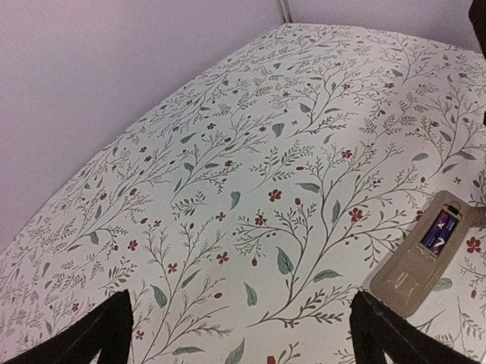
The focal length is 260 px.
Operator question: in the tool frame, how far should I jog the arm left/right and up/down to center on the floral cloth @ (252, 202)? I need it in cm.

Go 1.3 centimetres right and 6.9 centimetres down.

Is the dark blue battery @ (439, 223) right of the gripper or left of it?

My answer: right.

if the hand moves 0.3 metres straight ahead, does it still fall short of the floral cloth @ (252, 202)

no

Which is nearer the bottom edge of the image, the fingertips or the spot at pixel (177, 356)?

The spot at pixel (177, 356) is nearer the bottom of the image than the fingertips.

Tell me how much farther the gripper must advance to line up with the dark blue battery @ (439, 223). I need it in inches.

About 3.5 inches.

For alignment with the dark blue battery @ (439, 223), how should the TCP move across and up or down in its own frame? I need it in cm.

Shift 18.1 centimetres right and 3.0 centimetres down.

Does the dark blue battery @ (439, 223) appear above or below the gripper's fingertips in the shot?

In the shot, the dark blue battery @ (439, 223) is above the gripper's fingertips.

